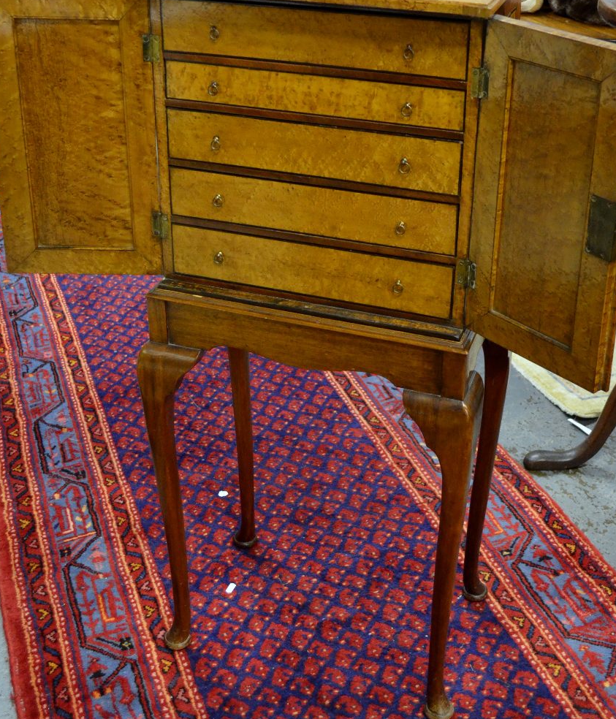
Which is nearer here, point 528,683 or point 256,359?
point 528,683

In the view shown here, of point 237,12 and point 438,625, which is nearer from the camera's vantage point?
point 237,12

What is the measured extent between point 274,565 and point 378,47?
1.35 metres

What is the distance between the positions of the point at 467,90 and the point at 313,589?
129cm

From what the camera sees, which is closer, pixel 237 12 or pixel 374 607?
pixel 237 12

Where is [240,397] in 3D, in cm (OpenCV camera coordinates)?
(-16, 9, 237)

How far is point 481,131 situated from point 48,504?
64.4 inches

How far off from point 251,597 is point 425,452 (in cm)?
74

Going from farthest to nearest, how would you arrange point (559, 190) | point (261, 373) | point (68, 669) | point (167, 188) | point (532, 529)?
point (261, 373) > point (532, 529) > point (68, 669) > point (167, 188) > point (559, 190)

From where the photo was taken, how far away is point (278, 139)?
5.66 feet

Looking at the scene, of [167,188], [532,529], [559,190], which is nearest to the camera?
[559,190]

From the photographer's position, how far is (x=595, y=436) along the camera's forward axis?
9.19 feet

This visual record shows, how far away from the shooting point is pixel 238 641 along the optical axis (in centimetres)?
226

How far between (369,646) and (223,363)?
1350 millimetres

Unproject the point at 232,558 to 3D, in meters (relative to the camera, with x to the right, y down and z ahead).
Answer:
(-0.18, 0.49, 2.51)

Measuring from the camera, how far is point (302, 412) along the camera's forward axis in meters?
3.08

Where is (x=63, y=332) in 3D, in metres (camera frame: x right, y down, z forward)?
(-0.85, -0.09, 3.58)

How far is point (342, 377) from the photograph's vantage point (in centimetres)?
327

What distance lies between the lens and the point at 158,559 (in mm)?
2503

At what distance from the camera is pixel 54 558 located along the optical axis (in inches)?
98.6

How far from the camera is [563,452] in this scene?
2830 mm

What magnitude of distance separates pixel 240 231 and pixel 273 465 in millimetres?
1139

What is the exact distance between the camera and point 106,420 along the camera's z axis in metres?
3.07
